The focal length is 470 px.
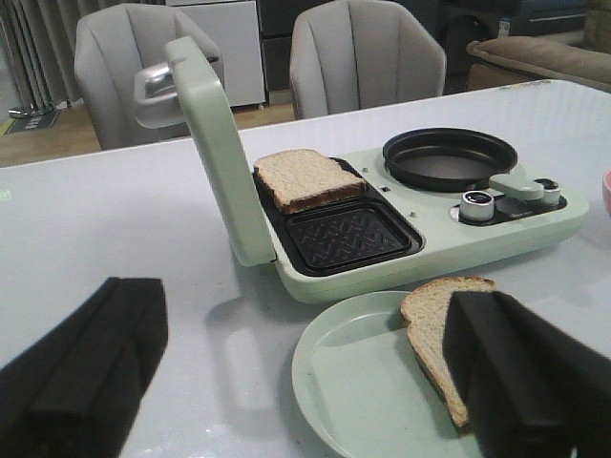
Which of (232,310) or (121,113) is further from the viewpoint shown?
(121,113)

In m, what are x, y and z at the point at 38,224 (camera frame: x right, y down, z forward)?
(-0.371, 0.023, 0.655)

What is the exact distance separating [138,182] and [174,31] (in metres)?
1.044

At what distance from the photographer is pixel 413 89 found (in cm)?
142.0

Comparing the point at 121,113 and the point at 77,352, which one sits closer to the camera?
the point at 77,352

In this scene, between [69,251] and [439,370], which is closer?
[439,370]

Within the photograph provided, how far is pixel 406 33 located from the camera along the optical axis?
54.67 inches

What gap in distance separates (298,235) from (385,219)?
9.7 centimetres

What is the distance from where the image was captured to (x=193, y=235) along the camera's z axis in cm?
60.7

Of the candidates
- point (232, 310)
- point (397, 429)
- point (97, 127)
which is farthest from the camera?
point (97, 127)

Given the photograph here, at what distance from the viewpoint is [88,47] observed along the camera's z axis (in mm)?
1474

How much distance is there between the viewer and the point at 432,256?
45.2 centimetres

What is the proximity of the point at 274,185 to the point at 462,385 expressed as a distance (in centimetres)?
46.4

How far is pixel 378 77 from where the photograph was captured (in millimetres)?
1442

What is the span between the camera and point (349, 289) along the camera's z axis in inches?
17.29

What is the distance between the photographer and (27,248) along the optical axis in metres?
0.604

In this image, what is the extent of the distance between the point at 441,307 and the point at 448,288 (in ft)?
0.074

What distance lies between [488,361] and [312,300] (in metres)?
0.355

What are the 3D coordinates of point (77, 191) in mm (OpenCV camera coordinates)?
(-358, -26, 739)

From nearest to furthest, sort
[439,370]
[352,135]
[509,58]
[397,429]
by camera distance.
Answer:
1. [397,429]
2. [439,370]
3. [352,135]
4. [509,58]

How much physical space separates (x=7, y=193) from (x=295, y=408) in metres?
0.623

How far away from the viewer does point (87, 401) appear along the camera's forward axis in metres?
0.070

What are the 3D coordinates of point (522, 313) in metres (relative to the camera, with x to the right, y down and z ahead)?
(0.041, 0.020, 0.090)
